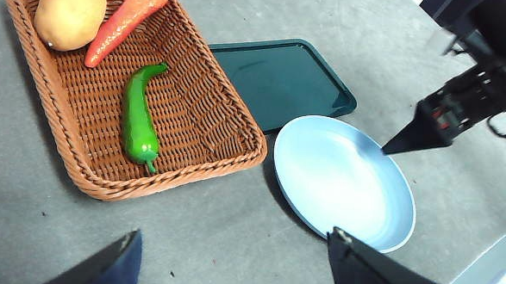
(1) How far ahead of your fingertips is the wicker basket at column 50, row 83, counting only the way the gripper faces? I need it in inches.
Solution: The wicker basket at column 50, row 83 is 9.2 inches ahead.
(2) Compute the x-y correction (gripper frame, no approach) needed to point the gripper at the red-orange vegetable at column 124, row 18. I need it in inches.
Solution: It's 5.0 inches left and 2.7 inches up.
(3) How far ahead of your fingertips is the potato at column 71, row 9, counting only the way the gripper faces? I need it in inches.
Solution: The potato at column 71, row 9 is 12.2 inches ahead.
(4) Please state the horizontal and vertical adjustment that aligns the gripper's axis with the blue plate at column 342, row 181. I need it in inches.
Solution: It's 5.5 inches right and 5.1 inches down.
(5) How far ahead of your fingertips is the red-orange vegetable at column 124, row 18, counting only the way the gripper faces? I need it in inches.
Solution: The red-orange vegetable at column 124, row 18 is 14.3 inches ahead.
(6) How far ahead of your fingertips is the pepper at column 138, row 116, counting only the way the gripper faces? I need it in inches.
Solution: The pepper at column 138, row 116 is 10.5 inches ahead.
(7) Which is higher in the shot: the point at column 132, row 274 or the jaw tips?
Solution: In the shot, the jaw tips appear higher than the point at column 132, row 274.
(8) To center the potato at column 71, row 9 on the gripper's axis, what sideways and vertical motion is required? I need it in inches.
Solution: It's 6.6 inches left and 3.0 inches up.
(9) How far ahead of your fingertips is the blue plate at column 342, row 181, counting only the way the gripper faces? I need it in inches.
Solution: The blue plate at column 342, row 181 is 14.0 inches ahead.
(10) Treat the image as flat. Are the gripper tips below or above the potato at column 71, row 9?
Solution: The gripper tips appear below the potato at column 71, row 9 in the image.
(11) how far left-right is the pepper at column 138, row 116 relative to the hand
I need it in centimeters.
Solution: Roughly 9.8 centimeters left.
